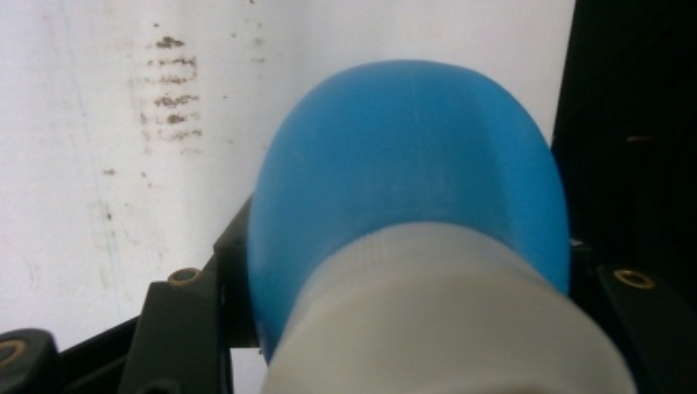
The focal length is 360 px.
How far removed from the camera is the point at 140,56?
21.9 centimetres

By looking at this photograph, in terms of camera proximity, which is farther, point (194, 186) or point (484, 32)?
point (194, 186)

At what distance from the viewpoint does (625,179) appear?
32.1 cm

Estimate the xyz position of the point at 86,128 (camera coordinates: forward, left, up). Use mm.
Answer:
(232, 171, 44)

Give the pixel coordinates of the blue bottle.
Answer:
(411, 164)

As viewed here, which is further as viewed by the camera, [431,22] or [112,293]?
[112,293]

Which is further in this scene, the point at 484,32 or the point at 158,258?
the point at 158,258

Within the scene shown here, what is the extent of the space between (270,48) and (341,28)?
0.145ft

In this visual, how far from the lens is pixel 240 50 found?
21.6 cm

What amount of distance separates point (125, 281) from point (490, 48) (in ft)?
0.967

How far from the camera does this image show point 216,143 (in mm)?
231

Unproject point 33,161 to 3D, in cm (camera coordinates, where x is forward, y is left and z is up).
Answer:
(23.9, 21.2, 2.4)

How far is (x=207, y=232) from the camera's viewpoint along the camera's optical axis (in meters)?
0.247

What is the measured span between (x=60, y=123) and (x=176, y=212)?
0.306ft

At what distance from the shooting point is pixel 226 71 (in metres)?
0.220

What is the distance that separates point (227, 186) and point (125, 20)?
117 mm

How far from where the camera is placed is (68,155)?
0.777 feet

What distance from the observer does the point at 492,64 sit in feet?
0.700
